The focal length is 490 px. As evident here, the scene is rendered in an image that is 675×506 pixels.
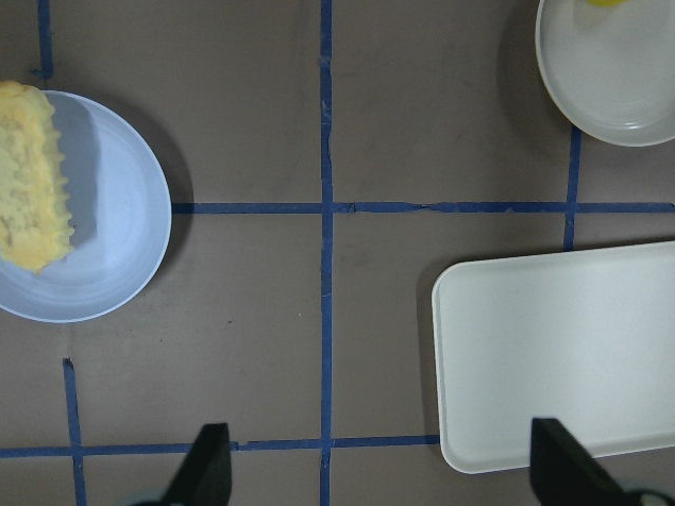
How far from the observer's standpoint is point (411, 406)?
1.646ft

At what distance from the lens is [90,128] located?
435 millimetres

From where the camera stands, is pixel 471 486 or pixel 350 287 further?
pixel 471 486

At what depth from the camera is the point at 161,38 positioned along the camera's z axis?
1.423 ft

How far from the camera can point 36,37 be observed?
1.404 feet

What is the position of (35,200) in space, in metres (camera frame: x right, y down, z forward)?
(-0.245, -0.043, 0.400)

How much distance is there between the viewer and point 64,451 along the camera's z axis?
48.8 centimetres

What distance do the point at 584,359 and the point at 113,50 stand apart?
0.540 meters

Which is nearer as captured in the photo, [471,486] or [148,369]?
[148,369]

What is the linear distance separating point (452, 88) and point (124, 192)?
0.316 metres

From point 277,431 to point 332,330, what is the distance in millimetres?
118

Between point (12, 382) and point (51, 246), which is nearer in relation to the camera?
point (51, 246)

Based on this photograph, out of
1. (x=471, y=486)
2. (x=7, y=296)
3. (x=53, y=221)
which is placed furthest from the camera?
(x=471, y=486)

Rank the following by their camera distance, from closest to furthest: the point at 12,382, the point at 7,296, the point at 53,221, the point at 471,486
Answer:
1. the point at 53,221
2. the point at 7,296
3. the point at 12,382
4. the point at 471,486

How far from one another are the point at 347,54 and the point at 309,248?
0.181m

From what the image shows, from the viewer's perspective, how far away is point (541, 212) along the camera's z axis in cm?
47.8

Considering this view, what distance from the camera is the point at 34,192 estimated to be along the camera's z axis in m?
0.398

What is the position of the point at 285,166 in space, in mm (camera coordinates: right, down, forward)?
(-48, -81, 457)

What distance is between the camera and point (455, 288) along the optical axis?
48.3 cm

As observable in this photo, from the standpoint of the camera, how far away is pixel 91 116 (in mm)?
428

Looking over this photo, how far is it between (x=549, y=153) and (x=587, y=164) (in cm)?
4.0

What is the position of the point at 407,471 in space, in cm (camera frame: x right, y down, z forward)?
(7.3, 22.8, 51.2)

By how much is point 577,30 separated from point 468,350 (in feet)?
1.049
